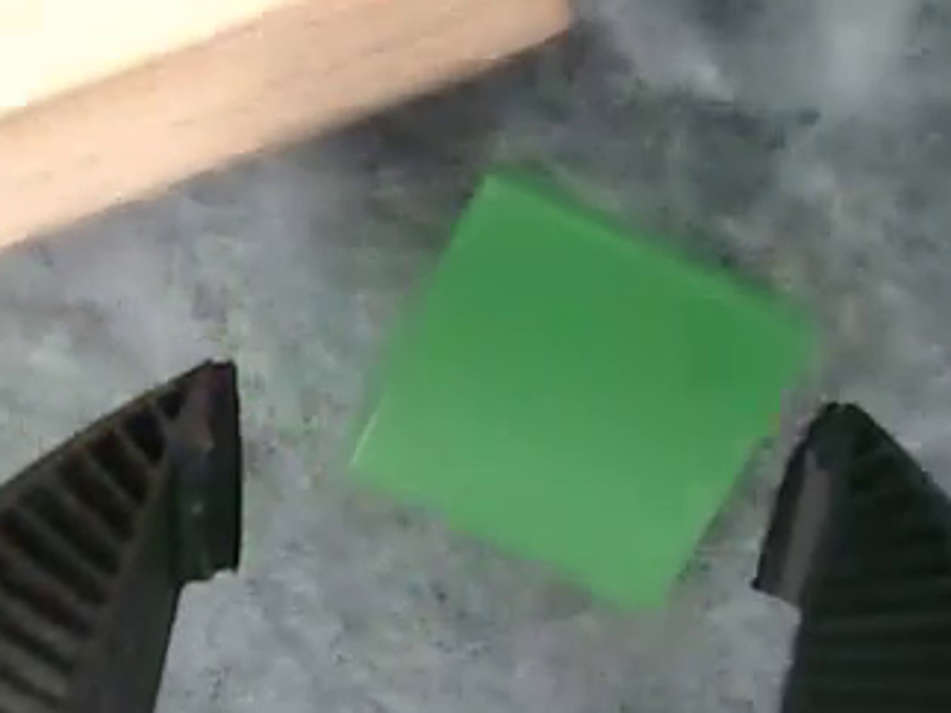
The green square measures 3.7 centimeters across.
